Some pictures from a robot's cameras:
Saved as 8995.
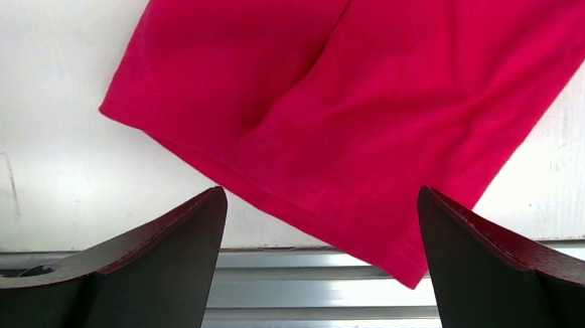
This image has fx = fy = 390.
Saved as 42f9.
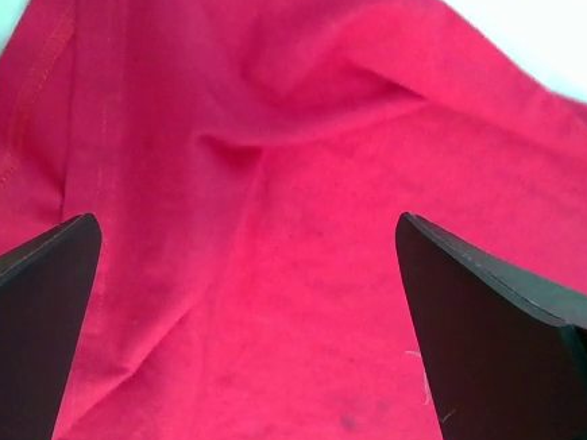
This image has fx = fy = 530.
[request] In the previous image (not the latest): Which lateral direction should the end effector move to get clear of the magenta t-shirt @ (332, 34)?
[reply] left
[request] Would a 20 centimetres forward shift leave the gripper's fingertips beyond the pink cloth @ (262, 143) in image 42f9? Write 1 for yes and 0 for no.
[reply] 1
